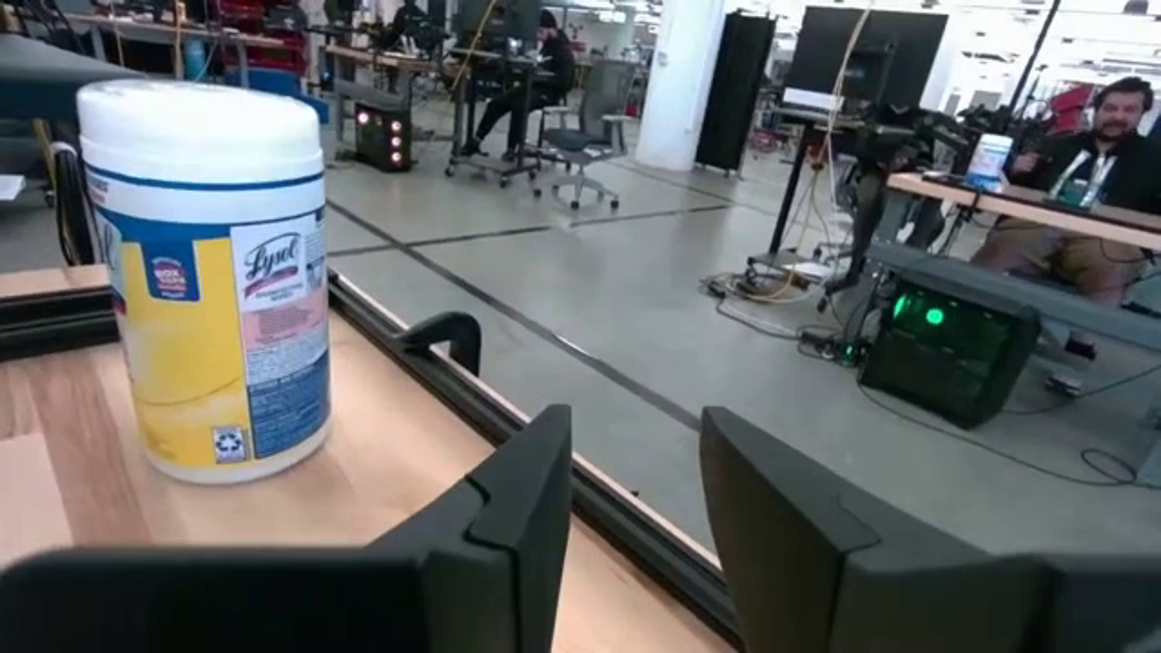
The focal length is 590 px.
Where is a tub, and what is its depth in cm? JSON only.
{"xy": [207, 282], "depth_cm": 28.9}
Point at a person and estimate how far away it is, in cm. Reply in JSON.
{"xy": [1083, 171], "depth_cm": 229.8}
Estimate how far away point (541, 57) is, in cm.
469.2
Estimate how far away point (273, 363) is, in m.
0.326
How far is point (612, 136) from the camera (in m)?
4.467
